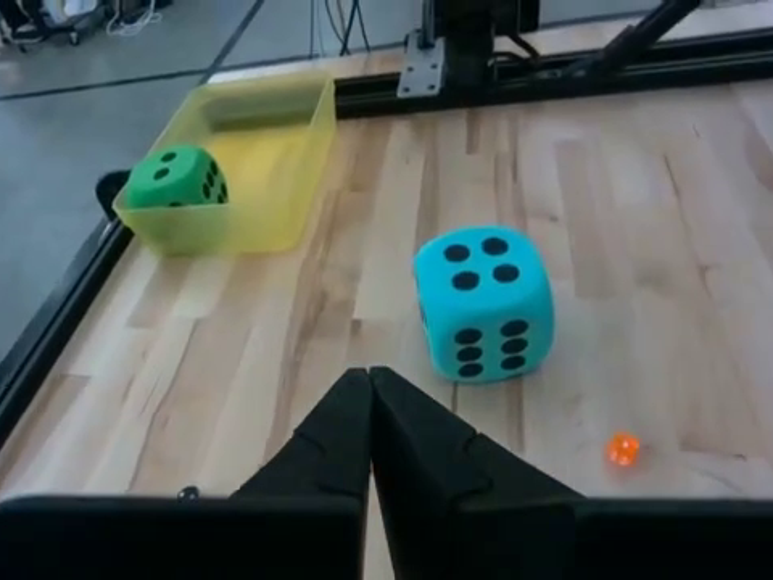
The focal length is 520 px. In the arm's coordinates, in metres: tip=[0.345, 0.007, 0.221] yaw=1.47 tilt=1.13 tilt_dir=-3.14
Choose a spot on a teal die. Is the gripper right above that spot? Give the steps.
Teal die: at (482, 303)
Where the gripper would land: below the image
Offset right in the image ≈ 0.055 m
Offset up in the image ≈ 0.155 m
Image right, in the arm's axes = (cos(yaw), sin(yaw)) = (cos(1.47), sin(1.47)) = (0.101, 0.995)
Image up, in the arm's axes = (-sin(yaw), cos(yaw)) = (-0.995, 0.101)
Move = offset right × image right + offset up × image up = 0.055 × (0.101, 0.995) + 0.155 × (-0.995, 0.101) = (-0.149, 0.070) m
New position = tip + move = (0.345, 0.007) + (-0.149, 0.070) = (0.196, 0.077) m
Distance to move = √((-0.149)² + 0.070²) = 0.165 m
Lined up (within 0.02 m)? 0.165 ≥ 0.02, so no
